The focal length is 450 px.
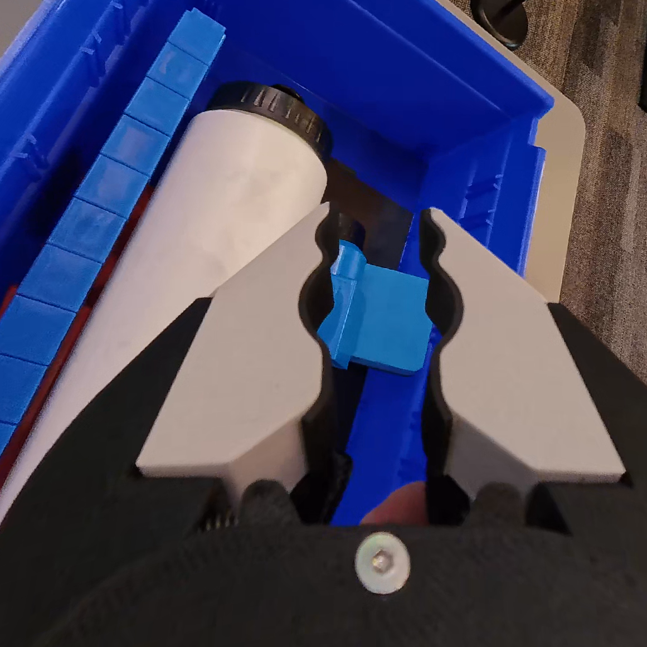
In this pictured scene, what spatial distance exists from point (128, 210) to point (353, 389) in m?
0.162

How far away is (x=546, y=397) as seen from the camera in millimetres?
72

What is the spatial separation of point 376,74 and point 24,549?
260 millimetres

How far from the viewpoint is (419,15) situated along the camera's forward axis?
20.0 centimetres

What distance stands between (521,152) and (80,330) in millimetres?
233

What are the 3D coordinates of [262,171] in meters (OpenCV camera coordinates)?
(-0.025, -0.067, 0.191)

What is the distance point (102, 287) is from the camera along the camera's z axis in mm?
202

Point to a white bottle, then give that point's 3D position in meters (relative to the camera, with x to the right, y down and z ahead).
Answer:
(204, 241), at (-0.047, -0.035, 0.185)

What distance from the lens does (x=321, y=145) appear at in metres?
0.208

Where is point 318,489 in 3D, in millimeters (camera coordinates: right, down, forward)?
(0, 82, 248)

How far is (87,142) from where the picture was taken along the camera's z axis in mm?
202

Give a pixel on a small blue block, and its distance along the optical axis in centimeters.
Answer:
(378, 322), 22.6 centimeters

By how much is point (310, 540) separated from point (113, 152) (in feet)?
0.579

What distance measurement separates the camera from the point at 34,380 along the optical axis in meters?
0.174

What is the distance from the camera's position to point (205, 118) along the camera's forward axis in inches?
7.71

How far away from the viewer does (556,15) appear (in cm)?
144.5
